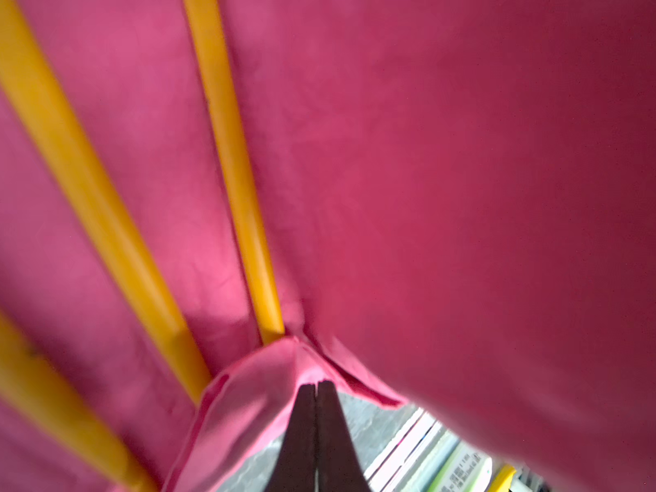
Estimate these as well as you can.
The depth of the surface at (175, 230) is 68 millimetres.
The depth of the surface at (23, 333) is 55 millimetres.
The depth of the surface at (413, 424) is 201 millimetres.
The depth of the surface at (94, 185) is 51 millimetres.
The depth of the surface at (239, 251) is 81 millimetres.
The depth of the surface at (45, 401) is 58 millimetres.
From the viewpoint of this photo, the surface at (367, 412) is 157 millimetres away.
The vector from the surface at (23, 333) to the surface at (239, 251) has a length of 49 millimetres.
